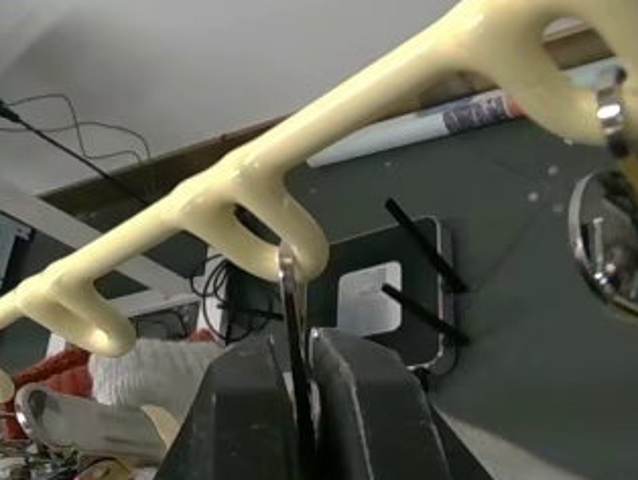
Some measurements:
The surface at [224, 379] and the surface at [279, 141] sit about 3.1 centimetres from each other.
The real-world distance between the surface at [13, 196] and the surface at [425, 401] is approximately 119.8 centimetres.
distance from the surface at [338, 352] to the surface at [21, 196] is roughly 119.5 centimetres
